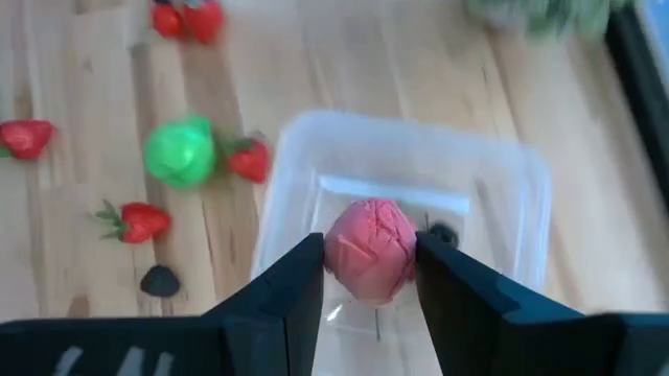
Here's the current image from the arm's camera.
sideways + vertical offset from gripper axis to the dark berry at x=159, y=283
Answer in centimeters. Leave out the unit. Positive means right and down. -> (-14.4, 9.7)
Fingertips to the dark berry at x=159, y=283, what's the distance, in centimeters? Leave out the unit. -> 20.7
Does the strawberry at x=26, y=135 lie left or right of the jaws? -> left
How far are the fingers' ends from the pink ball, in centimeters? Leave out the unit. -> 1.3
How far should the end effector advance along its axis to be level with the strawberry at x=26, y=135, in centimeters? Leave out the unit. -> 16.1
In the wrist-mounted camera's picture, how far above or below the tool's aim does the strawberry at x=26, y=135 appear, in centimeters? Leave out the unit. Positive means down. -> -0.4
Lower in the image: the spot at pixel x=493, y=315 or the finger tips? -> the spot at pixel x=493, y=315
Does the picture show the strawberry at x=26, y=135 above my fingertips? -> yes
